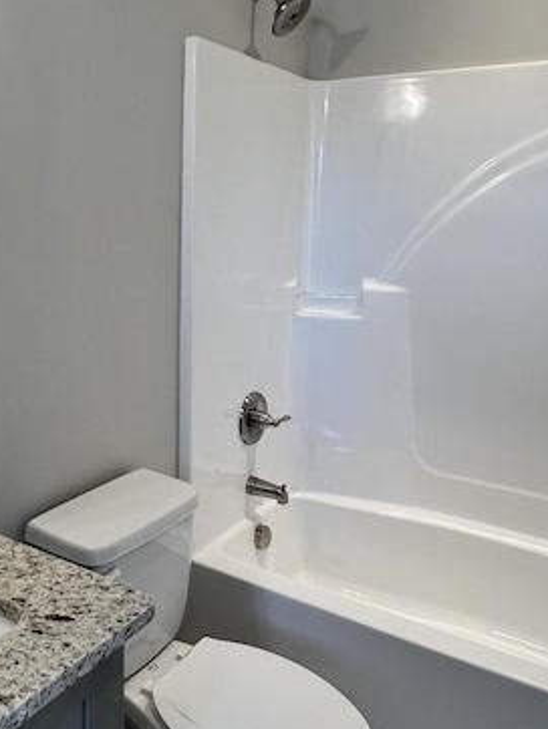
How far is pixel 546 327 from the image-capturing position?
230 cm

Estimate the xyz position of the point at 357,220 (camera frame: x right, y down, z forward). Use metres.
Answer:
(0.28, -0.51, 2.50)

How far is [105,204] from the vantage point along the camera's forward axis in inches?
63.3

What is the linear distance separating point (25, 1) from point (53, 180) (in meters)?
0.36

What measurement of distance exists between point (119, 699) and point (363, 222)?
1.84 m

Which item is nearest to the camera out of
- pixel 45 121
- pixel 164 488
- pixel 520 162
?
pixel 45 121

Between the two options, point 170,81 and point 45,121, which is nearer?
point 45,121

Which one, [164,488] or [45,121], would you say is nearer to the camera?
[45,121]

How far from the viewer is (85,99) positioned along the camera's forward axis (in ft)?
4.94

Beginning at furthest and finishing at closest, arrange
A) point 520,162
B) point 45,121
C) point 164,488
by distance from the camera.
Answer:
point 520,162
point 164,488
point 45,121

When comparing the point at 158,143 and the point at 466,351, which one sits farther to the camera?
the point at 466,351

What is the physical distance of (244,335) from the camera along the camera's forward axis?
2.24 metres

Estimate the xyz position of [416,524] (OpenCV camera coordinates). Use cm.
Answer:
(44, 51, 247)

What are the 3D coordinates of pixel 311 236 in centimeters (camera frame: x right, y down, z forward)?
(12, -48, 258)

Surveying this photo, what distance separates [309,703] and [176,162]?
131 cm

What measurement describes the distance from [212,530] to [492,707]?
0.83m

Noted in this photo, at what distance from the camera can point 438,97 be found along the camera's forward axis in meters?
2.33

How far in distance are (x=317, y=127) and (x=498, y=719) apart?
184 cm

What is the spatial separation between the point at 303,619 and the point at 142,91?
140 centimetres

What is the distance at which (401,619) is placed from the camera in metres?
1.89

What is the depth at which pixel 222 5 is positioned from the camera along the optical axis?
1.94 meters

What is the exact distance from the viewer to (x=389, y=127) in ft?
7.90

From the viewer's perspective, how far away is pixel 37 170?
140 centimetres
